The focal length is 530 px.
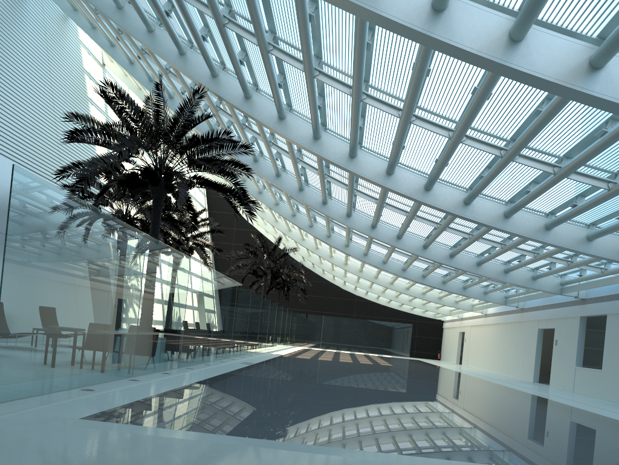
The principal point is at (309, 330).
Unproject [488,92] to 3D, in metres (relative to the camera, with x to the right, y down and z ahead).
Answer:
(2.48, -3.30, 7.33)

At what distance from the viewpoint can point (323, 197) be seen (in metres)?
17.5

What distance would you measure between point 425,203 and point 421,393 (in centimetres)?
448

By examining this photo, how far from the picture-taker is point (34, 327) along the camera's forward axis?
21.1ft

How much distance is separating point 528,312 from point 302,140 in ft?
49.9

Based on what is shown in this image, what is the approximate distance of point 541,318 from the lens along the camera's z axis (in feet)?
70.8

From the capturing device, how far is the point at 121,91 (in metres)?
12.2

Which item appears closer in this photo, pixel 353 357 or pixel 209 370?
pixel 209 370

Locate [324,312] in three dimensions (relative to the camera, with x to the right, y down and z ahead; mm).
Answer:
(1265, -1525, 43236)

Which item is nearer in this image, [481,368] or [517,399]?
[517,399]

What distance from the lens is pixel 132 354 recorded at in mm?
9558

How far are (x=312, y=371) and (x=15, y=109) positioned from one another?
13.0 meters

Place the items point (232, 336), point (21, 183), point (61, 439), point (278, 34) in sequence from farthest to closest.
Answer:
1. point (232, 336)
2. point (278, 34)
3. point (21, 183)
4. point (61, 439)

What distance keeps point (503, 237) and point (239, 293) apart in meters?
8.87

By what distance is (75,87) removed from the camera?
22.0m

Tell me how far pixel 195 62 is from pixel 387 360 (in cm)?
2240

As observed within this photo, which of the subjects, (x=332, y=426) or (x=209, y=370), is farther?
(x=209, y=370)

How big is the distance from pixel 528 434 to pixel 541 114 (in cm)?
459

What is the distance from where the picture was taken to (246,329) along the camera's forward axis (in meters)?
20.9

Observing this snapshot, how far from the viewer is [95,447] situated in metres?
4.41

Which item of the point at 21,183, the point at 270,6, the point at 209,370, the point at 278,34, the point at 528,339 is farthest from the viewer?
the point at 528,339

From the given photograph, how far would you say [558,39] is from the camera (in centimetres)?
602

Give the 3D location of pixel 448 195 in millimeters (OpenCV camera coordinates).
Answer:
(3215, -3121, 12162)
